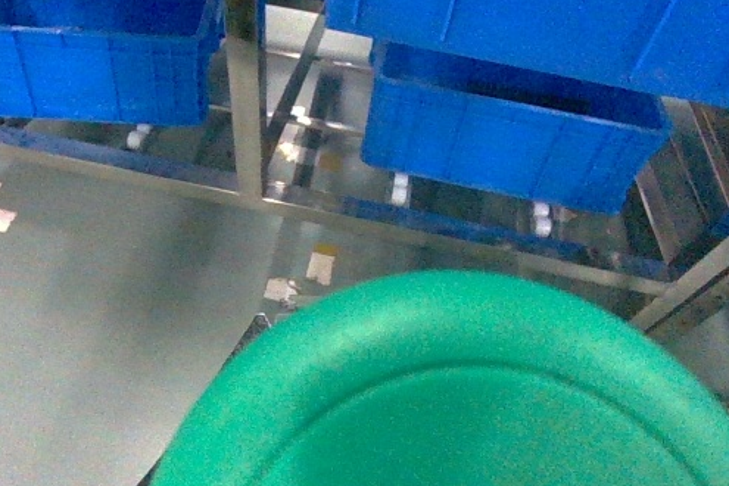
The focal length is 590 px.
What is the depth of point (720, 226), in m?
0.769
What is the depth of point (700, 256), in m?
0.797
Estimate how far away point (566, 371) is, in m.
0.084
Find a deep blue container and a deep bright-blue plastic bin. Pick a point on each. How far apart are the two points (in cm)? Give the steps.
Deep blue container: at (114, 47), depth: about 87.7 cm
Deep bright-blue plastic bin: at (474, 124), depth: about 86.1 cm
Offset across the image: about 54.7 cm
Depth offset = 87.7 - 86.1 = 1.6 cm
Distance = sqrt(offset across the image^2 + depth offset^2) = sqrt(54.7^2 + 1.6^2) = 54.7 cm
